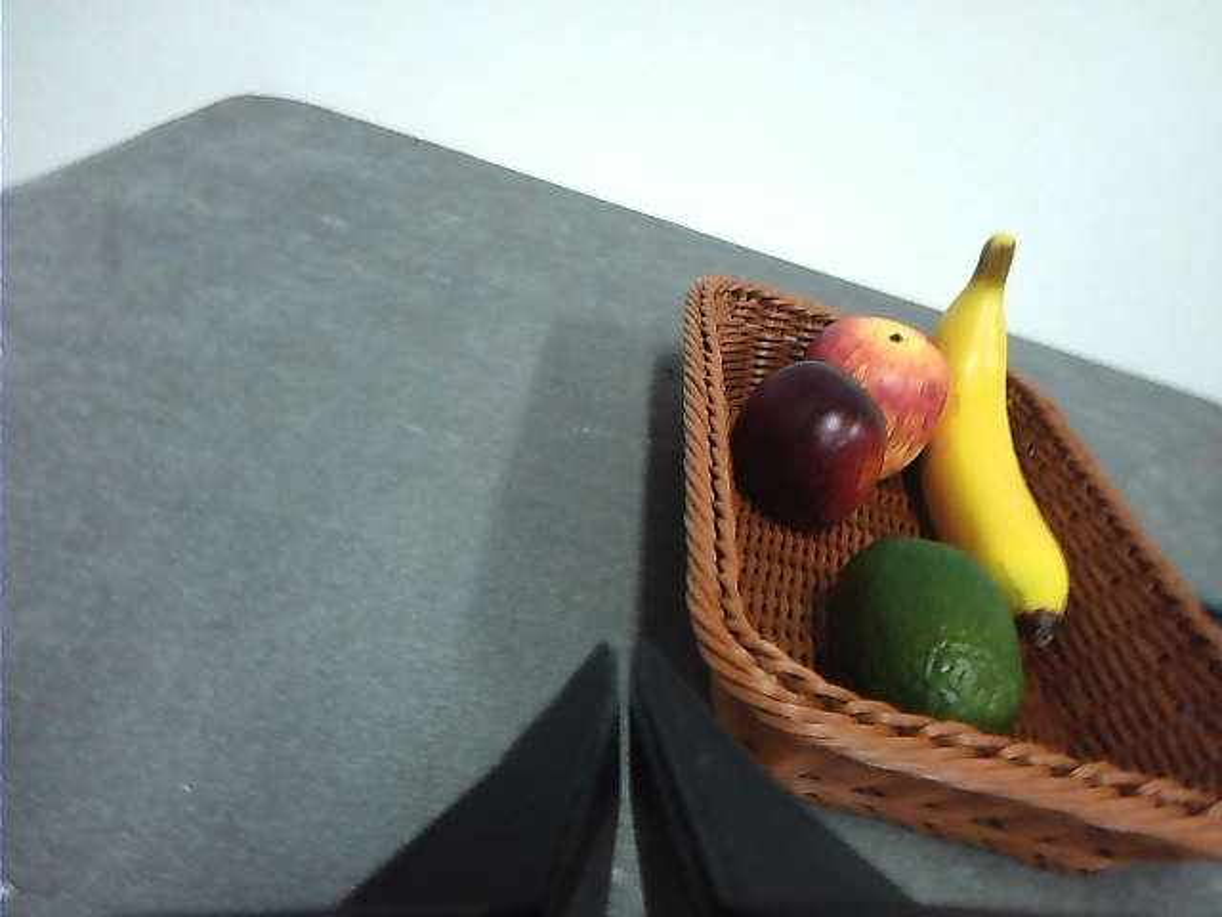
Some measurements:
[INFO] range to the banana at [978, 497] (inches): 14.5
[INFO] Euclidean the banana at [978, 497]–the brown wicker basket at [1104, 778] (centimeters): 16.3
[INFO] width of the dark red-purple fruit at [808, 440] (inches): 2.4
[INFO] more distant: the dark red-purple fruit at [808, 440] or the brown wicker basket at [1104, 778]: dark red-purple fruit
